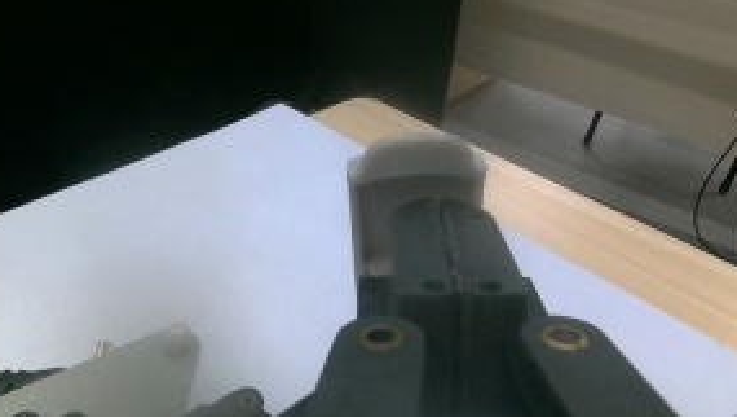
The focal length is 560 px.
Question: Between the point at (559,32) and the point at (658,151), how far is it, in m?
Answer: 0.628 m

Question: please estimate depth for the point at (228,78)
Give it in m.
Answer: 0.866 m

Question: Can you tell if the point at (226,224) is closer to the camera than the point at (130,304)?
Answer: no

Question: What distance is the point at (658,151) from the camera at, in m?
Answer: 1.744 m

